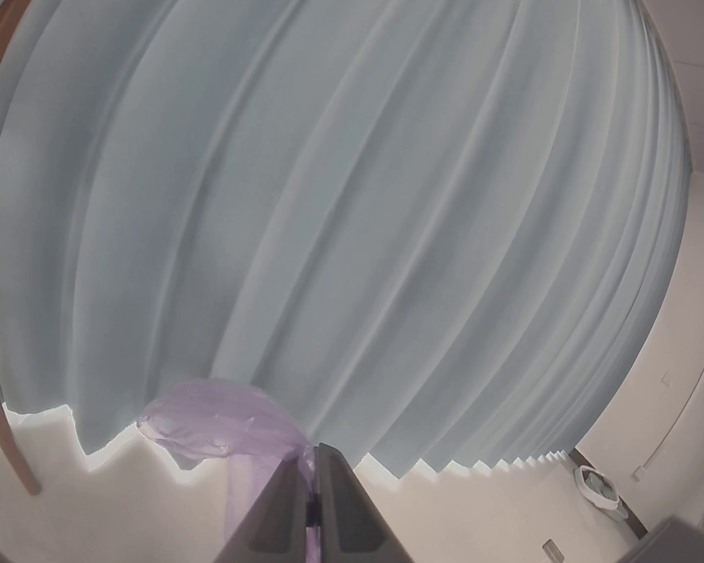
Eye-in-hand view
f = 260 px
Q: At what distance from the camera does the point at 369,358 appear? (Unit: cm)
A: about 51.2 centimetres
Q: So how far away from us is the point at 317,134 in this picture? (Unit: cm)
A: about 27.6 centimetres
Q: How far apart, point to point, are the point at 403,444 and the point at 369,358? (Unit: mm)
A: about 315 millimetres
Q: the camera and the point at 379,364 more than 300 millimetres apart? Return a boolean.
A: true
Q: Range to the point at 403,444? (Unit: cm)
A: about 61.5 centimetres
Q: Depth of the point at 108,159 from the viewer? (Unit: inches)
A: about 7.1 inches
